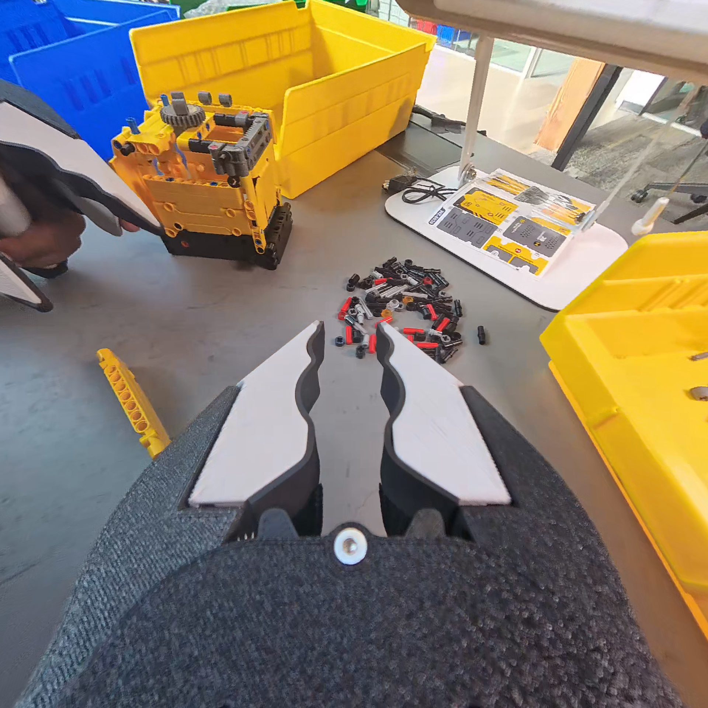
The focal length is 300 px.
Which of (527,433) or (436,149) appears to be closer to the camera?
(527,433)

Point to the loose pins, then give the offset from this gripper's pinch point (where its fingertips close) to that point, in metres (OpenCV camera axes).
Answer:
(402,306), offset (0.041, -0.025, 0.097)

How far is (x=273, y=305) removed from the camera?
0.818ft

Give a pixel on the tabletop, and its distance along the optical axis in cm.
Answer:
(229, 306), 24.6 cm

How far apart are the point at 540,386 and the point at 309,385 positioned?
7.44 inches

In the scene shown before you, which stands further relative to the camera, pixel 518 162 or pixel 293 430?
pixel 518 162

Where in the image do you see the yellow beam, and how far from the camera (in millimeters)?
[130,398], 172 millimeters

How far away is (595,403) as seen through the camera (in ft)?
0.550

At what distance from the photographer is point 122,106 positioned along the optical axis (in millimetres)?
367

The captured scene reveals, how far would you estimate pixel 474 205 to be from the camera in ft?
1.057

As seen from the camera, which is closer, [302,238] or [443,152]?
[302,238]

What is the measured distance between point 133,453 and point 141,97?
1.541 feet

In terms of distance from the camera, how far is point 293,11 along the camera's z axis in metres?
0.415

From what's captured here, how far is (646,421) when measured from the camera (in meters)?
0.147

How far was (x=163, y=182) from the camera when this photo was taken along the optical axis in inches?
8.43

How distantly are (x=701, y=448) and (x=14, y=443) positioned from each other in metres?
0.423

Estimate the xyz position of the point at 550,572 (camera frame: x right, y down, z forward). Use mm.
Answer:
(34, 38, 52)

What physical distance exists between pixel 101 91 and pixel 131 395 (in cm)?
39.7

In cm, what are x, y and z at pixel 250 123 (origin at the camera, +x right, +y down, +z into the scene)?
(-7.9, -17.7, 22.9)

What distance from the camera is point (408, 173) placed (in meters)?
0.371
